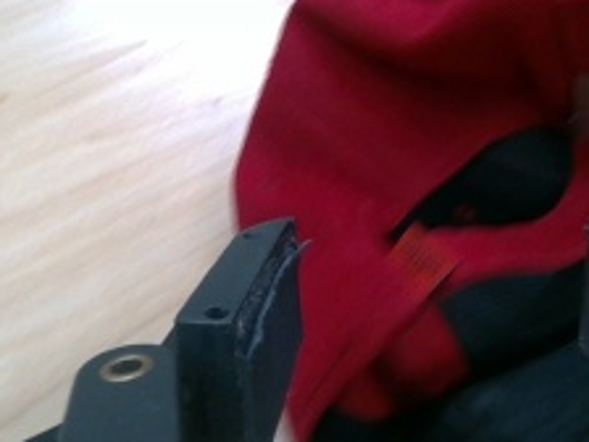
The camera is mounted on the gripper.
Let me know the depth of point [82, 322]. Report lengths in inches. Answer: 8 in.
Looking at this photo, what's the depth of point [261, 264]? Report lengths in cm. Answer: 9 cm.
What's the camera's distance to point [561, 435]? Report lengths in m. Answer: 0.16 m.
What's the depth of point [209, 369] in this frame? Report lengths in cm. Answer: 7 cm.
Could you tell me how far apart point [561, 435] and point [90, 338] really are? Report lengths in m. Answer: 0.15 m.
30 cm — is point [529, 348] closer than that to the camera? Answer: Yes.
